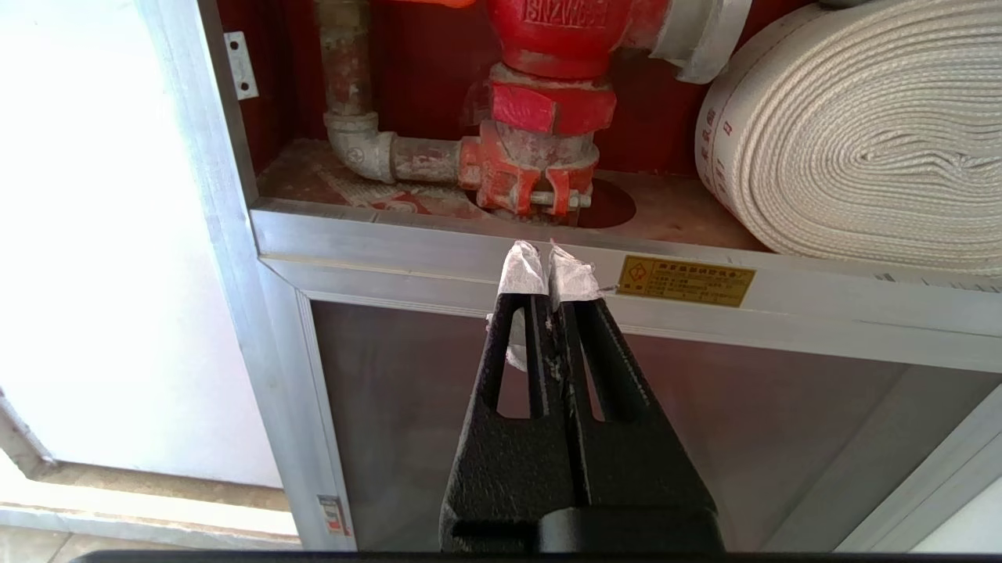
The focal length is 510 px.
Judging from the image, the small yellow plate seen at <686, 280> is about 88 millimeters long.
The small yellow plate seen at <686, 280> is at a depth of 347 millimeters.
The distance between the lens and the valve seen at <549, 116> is 330 millimeters.
